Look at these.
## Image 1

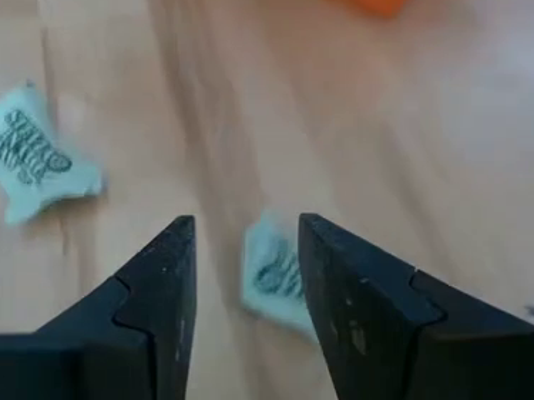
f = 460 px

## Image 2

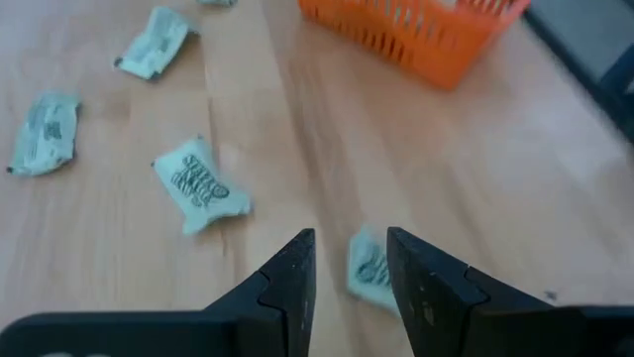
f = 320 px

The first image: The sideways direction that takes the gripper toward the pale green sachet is left.
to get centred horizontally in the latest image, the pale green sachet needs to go right.
